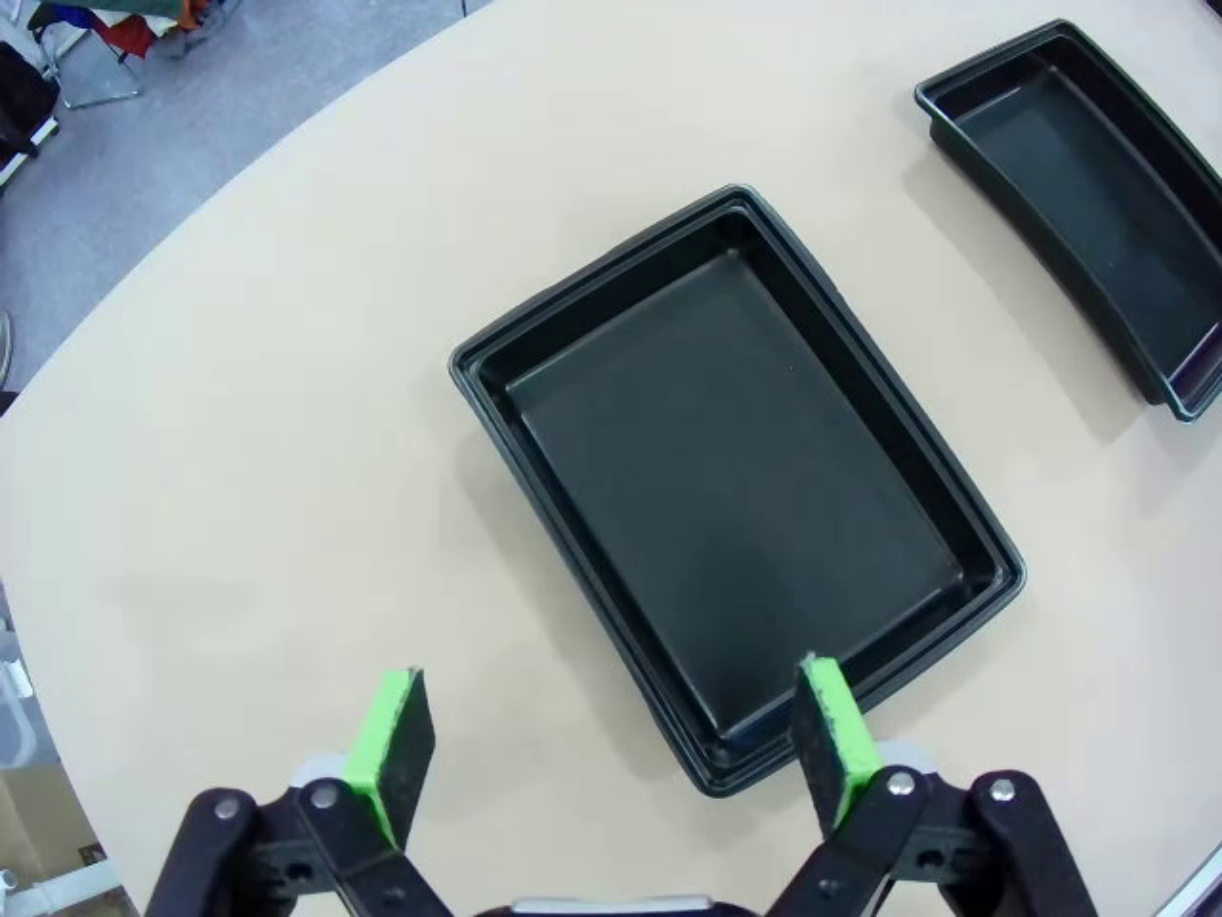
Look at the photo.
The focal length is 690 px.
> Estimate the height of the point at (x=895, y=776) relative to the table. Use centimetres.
Its height is 16.0 centimetres.
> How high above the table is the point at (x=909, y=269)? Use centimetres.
Its height is 0.0 centimetres.
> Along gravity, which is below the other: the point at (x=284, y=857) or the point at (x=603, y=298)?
It's the point at (x=603, y=298).
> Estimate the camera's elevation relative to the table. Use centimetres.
It's 26.4 centimetres up.
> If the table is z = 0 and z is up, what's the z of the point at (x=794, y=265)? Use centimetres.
Its height is 2.4 centimetres.
